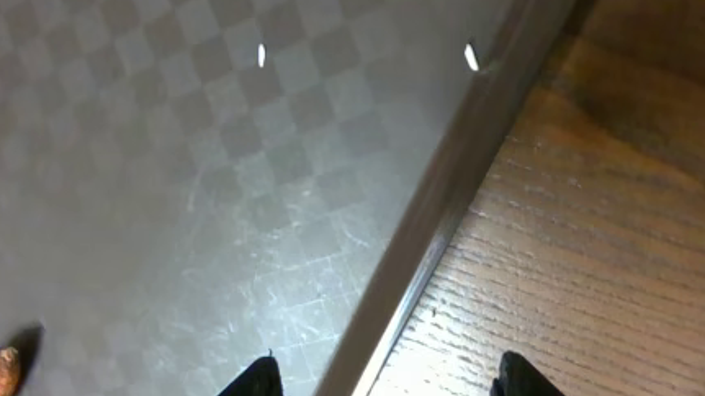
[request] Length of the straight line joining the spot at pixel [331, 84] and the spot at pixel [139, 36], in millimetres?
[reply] approx 66mm
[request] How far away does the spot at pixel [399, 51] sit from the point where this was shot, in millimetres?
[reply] Estimated at 146mm.
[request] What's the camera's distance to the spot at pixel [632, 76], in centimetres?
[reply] Roughly 13.1cm from the viewpoint.
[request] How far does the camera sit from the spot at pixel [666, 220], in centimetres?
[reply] It's roughly 13.4cm from the lens.
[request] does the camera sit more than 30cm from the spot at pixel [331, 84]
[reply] No.
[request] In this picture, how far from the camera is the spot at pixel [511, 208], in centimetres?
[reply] Roughly 14.6cm.
